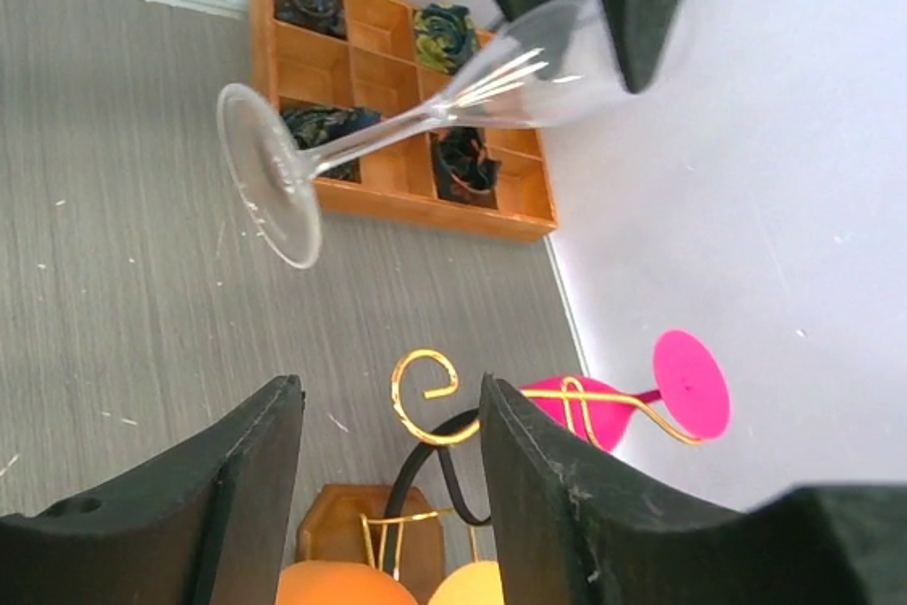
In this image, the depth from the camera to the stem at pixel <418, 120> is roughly 25.8cm.
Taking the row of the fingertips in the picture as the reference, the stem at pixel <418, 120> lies above it.
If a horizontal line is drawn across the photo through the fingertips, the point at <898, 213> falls above it.
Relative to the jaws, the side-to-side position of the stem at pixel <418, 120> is 1.1cm to the right.
